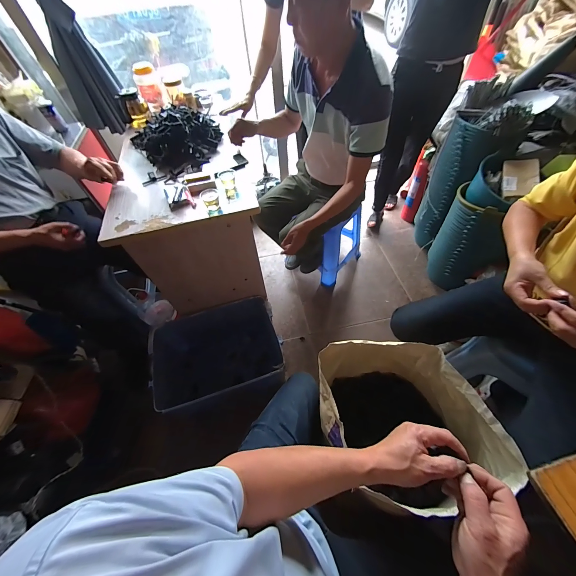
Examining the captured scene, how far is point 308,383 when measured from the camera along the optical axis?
694 mm

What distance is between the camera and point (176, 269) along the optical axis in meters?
0.934

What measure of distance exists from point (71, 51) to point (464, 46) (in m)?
1.692

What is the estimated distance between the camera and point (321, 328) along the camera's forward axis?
1.327 metres

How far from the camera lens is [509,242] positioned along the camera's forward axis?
0.608 meters

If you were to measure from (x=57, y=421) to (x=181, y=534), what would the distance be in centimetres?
102.0

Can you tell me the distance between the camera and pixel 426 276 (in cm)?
149.3

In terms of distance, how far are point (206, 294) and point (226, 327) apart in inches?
10.08

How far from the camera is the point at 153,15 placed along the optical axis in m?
1.168

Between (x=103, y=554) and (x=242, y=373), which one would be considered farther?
(x=242, y=373)

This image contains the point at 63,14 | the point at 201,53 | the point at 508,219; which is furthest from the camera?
the point at 201,53

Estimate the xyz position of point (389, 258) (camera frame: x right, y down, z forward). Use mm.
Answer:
(643, -189, 1567)

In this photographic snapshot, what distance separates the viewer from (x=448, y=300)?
2.584 feet

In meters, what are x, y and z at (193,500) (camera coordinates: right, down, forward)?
(-0.096, 0.217, 0.252)

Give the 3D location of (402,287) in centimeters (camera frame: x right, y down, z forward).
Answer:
(66.9, -0.5, 144.4)

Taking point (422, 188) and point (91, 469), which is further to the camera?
point (422, 188)

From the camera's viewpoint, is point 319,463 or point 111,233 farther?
point 111,233

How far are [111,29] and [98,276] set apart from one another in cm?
121.0

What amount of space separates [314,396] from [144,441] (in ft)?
2.905

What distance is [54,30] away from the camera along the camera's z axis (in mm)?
1028

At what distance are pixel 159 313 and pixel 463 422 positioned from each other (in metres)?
1.263

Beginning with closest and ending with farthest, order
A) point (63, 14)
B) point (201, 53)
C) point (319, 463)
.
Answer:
point (319, 463) < point (63, 14) < point (201, 53)

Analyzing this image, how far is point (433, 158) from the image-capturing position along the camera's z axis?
138.5cm
